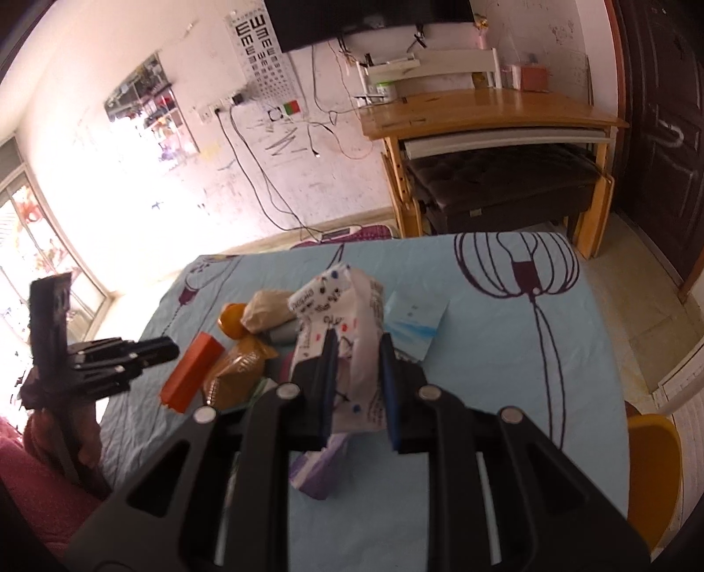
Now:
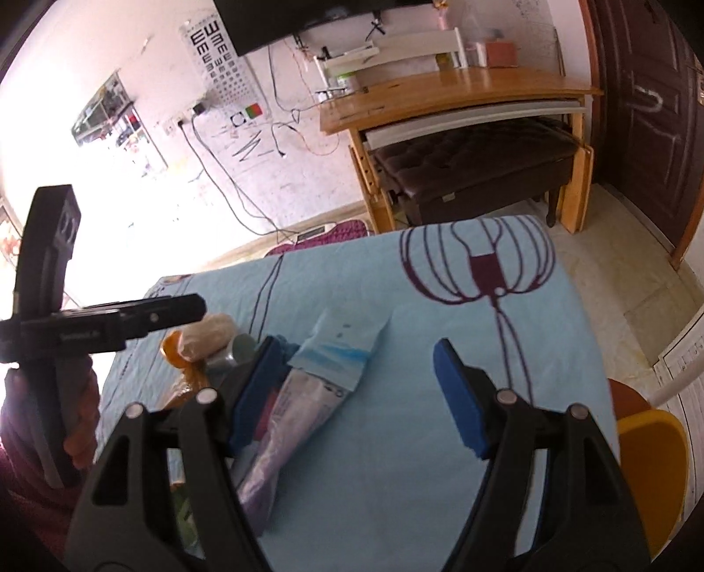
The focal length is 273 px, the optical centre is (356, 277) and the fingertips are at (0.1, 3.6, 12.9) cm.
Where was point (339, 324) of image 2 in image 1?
[408, 305]
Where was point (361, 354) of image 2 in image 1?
[430, 331]
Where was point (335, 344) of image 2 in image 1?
[407, 321]
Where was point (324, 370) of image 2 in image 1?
[398, 342]
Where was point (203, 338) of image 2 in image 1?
[273, 309]
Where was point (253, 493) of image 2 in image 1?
[316, 471]
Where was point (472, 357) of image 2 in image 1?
[515, 341]
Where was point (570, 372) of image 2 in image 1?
[590, 357]
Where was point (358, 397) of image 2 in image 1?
[425, 366]
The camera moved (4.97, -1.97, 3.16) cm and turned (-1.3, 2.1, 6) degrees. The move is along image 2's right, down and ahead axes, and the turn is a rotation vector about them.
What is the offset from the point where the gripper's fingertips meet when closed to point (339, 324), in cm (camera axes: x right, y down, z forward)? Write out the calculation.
In image 1: (408, 305)
Lens distortion: small
Corrected for the turn = (408, 305) rotated by (1.3, -2.1, -6) degrees = (400, 294)
Parallax in x = 400 - 339 = 61 px
Pixels from centre = 400 - 356 = 44 px
Depth = (focal length * move right - pixels from centre * move ahead) / parallax = (273 * 4.97 - 44 * 3.16) / 61 = (1356.81 - 139.04) / 61 = 1217.77 / 61 = 20.0 cm
Right of the camera = (x - centre x) * depth / focal length = (339 - 356) * 20.0 / 273 = -1.2 cm
Down from the camera = (y - centre y) * depth / focal length = (324 - 277) * 20.0 / 273 = 3.4 cm
From the fingertips = (right, down, depth) - fingertips = (-1.2, 3.4, 20.0) - (0.1, 3.6, 12.9) = (-1.3, -0.2, 7.1) cm
Between the fingers? no
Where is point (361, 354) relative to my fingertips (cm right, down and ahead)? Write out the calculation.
In image 1: (430, 331)
Lens distortion: small
Corrected for the turn = (430, 331) rotated by (1.3, -2.1, -6) degrees = (424, 317)
Parallax in x = 424 - 361 = 63 px
Pixels from centre = 424 - 356 = 68 px
Depth = (focal length * move right - pixels from centre * move ahead) / parallax = (273 * 4.97 - 68 * 3.16) / 63 = (1356.81 - 214.88) / 63 = 1141.93 / 63 = 18.1 cm
Right of the camera: about 0.4 cm
Down from the camera: about 5.3 cm
From the fingertips = (right, down, depth) - fingertips = (0.4, 5.3, 18.1) - (0.1, 3.6, 12.9) = (0.3, 1.7, 5.2) cm
Between the fingers? no
